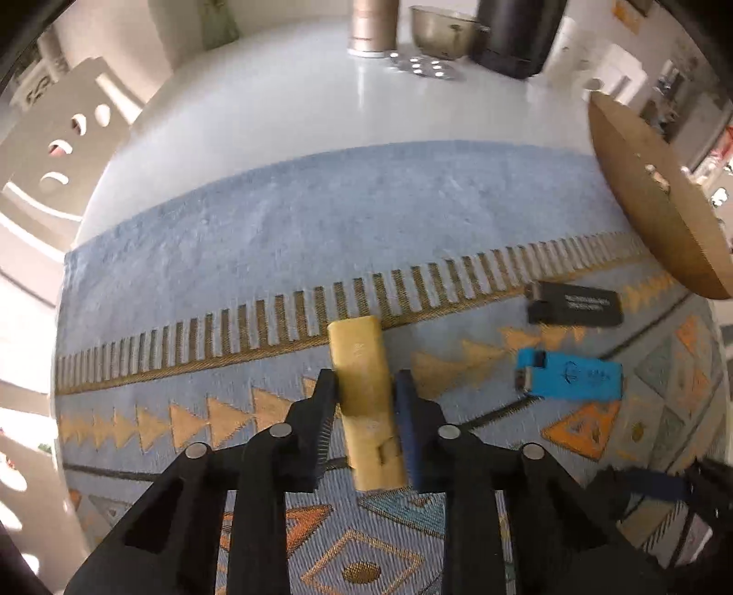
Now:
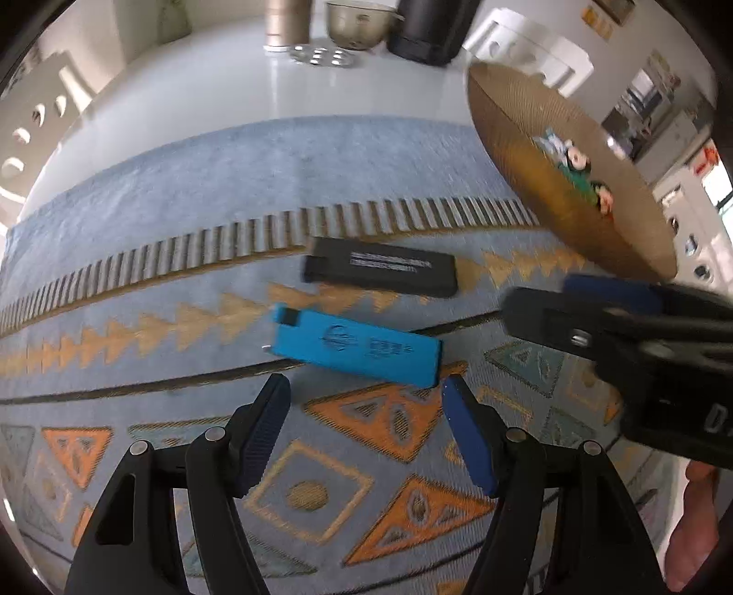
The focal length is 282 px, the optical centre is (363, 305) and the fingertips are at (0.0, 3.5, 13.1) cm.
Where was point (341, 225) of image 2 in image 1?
[539, 266]
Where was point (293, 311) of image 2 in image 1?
[542, 353]
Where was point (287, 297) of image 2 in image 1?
[519, 339]
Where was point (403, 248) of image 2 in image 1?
[590, 288]
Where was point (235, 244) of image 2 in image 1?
[458, 284]
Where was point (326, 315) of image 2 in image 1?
[555, 353]
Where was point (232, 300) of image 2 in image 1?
[472, 346]
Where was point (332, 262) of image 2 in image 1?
[555, 307]
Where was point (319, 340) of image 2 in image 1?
[558, 376]
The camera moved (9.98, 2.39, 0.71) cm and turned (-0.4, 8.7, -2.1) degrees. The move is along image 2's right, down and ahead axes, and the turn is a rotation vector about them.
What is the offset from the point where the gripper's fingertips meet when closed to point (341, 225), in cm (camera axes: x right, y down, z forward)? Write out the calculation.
Same point in image 1: (539, 266)
Lens distortion: too large to triangulate
Depth by eye ~ 15.8 cm
Right of the camera = (x - centre x) * depth / focal length = (341 - 363) * 15.8 / 282 = -1.2 cm
Down from the camera = (y - centre y) * depth / focal length = (225 - 305) * 15.8 / 282 = -4.5 cm
From the fingertips = (right, down, depth) - fingertips = (-1.2, -4.5, 15.8) - (0.0, 3.5, 13.1) = (-1.2, -8.0, 2.7) cm
Between the fingers? no
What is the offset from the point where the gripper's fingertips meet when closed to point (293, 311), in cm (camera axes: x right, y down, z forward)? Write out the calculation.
Same point in image 1: (542, 353)
Lens distortion: too large to triangulate
Depth by eye ~ 12.4 cm
Right of the camera = (x - centre x) * depth / focal length = (293 - 363) * 12.4 / 282 = -3.1 cm
Down from the camera = (y - centre y) * depth / focal length = (311 - 305) * 12.4 / 282 = 0.3 cm
From the fingertips = (right, down, depth) - fingertips = (-3.1, 0.3, 12.4) - (0.0, 3.5, 13.1) = (-3.1, -3.2, -0.7) cm
Between the fingers? no
